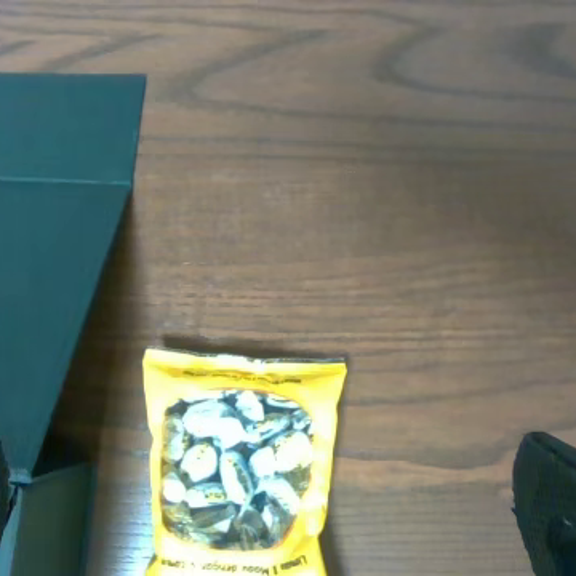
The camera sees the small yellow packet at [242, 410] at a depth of 10.7 in.
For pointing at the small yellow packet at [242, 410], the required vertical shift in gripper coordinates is down.
